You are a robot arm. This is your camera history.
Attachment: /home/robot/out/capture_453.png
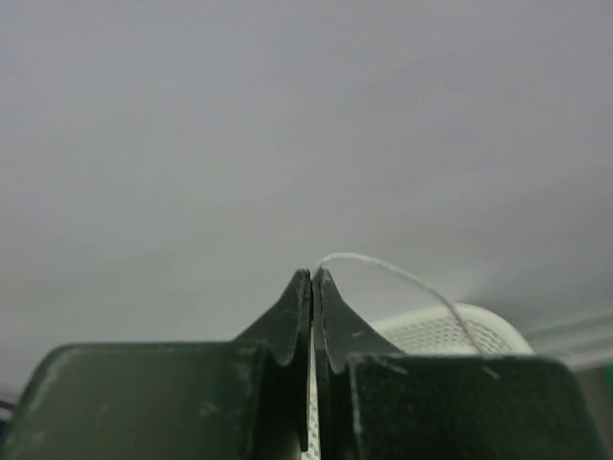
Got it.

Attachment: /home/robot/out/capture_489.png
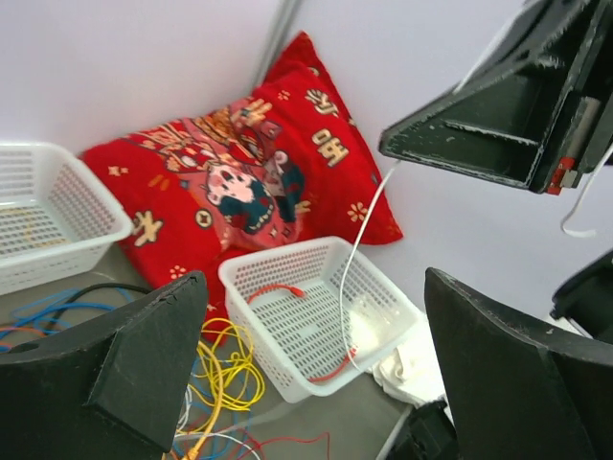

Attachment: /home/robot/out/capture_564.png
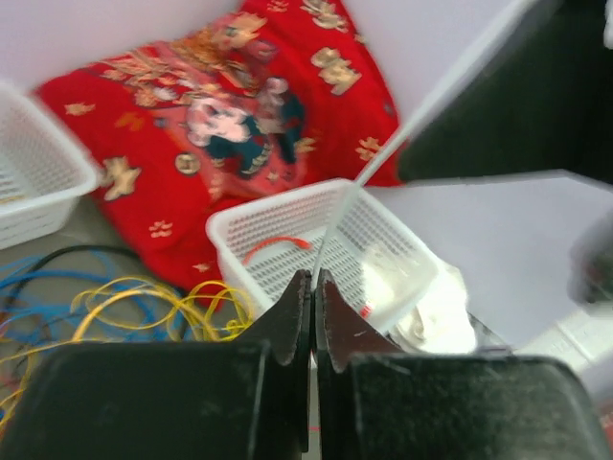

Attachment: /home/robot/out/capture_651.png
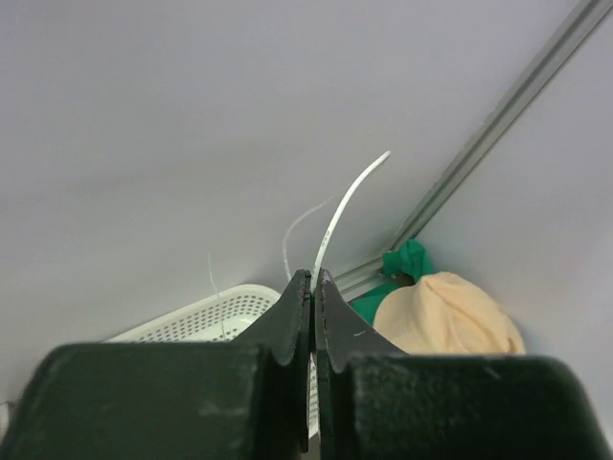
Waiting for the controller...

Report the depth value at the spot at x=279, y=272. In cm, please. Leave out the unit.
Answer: 64.6
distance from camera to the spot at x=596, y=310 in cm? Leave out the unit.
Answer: 55.1
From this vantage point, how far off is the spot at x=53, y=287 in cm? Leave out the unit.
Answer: 36.7
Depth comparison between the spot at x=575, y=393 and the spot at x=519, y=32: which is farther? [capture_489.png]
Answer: spot at x=519, y=32
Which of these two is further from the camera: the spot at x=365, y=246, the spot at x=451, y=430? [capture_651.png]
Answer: spot at x=365, y=246
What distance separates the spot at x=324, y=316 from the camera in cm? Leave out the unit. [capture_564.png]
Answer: 9.6
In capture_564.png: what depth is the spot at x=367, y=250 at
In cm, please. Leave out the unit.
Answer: 73.7
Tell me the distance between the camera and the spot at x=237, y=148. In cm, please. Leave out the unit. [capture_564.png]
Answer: 60.5
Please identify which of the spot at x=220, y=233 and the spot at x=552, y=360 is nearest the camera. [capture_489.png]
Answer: spot at x=552, y=360
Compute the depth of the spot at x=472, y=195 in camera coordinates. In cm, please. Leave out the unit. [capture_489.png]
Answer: 74.6
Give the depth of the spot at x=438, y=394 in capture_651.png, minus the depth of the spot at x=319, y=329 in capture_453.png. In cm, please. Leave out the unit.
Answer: -5.7
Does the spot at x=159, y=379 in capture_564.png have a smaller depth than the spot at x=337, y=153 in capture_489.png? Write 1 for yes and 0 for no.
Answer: 1
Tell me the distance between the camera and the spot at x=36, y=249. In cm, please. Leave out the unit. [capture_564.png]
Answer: 48.2
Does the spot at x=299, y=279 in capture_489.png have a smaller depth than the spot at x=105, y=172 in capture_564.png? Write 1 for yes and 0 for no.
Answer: 0
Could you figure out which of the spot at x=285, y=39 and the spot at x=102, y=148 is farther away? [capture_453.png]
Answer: spot at x=102, y=148
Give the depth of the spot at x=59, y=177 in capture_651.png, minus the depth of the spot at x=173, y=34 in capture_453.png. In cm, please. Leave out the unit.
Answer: 6.2
